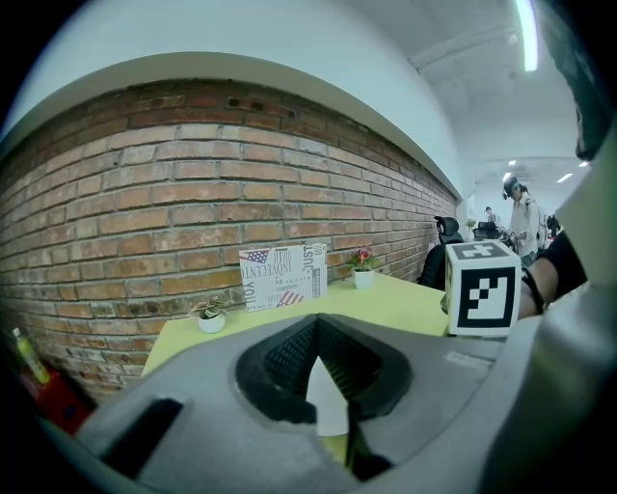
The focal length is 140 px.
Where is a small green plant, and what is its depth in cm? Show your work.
Position in the image: (362, 260)
Edges: (354, 269), (372, 251)
Span in the image = sqrt((372 - 354)^2 + (269 - 251)^2) = 25 px
Physical span: about 8.9 cm
Distance = focal length * physical span / span in the image = 140 * 8.9 / 25 = 49.8 cm
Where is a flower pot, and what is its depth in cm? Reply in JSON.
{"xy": [213, 324], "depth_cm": 26.0}
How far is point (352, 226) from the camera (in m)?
0.58
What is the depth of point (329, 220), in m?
0.52
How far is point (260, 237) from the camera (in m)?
0.40
